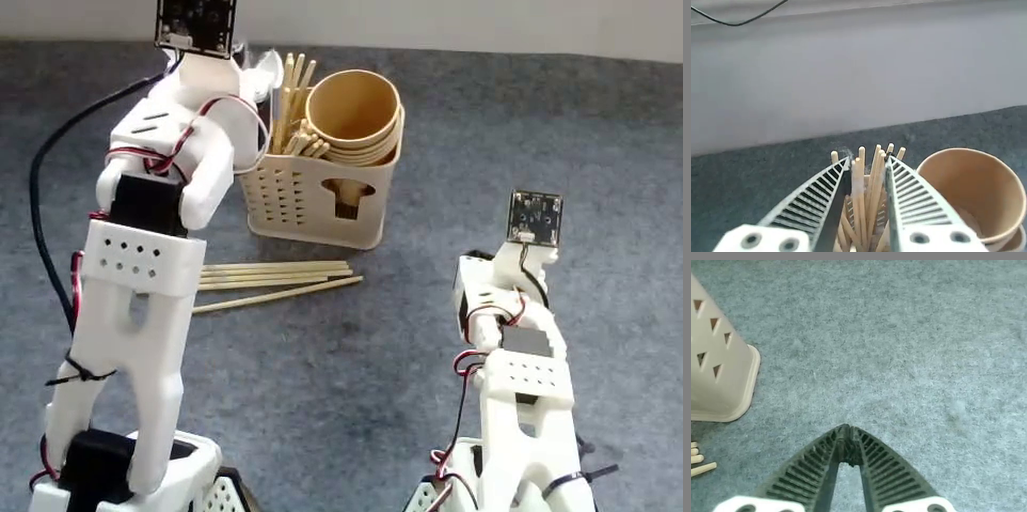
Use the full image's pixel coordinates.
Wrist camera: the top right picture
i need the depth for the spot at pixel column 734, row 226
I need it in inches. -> 14.0 inches
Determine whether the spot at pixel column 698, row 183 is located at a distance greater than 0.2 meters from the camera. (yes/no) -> yes
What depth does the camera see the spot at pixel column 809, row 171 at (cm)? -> 42.0 centimeters
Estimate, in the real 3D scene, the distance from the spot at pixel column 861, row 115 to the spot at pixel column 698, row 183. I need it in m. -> 0.312 meters
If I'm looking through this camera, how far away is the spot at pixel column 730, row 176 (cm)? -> 42.2 centimeters
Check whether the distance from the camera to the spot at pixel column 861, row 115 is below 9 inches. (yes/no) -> no
